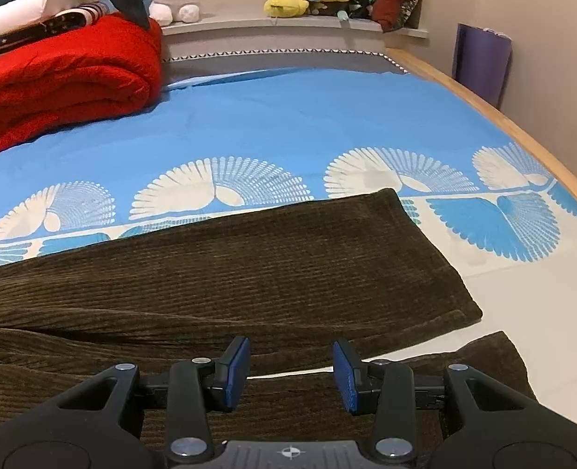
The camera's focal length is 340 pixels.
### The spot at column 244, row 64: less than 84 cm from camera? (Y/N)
N

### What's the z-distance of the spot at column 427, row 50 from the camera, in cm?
123.6 cm

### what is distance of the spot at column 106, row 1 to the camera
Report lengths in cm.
77.1 cm

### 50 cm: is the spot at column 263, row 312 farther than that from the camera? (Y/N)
N

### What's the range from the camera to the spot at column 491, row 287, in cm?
39.0 cm

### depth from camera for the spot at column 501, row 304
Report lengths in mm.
368 mm

